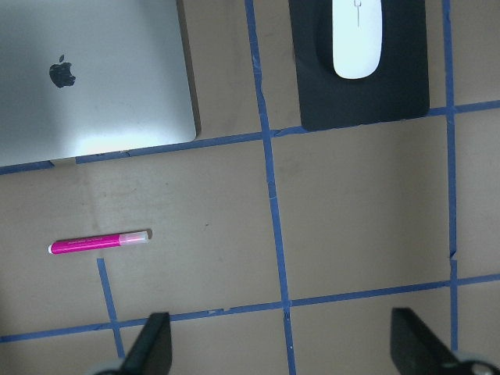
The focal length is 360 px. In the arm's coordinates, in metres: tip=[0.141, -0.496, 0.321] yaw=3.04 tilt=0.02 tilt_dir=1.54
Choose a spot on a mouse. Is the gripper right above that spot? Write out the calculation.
Mouse: pixel (356, 19)
Spot straight below the gripper: (261, 200)
Error right in the image ≈ 0.114 m
Error up in the image ≈ 0.214 m
Image right, in the arm's axes = (cos(yaw), sin(yaw)) = (cos(3.04), sin(3.04)) = (-0.995, 0.101)
Image up, in the arm's axes = (-sin(yaw), cos(yaw)) = (-0.101, -0.995)
Move = error right × image right + error up × image up = 0.114 × (-0.995, 0.101) + 0.214 × (-0.101, -0.995) = (-0.135, -0.201) m
New position = tip + move = (0.141, -0.496) + (-0.135, -0.201) = (0.006, -0.697) m
Distance to move = √((-0.135)² + (-0.201)²) = 0.242 m
Lined up (within 0.02 m)? 0.242 ≥ 0.02, so no
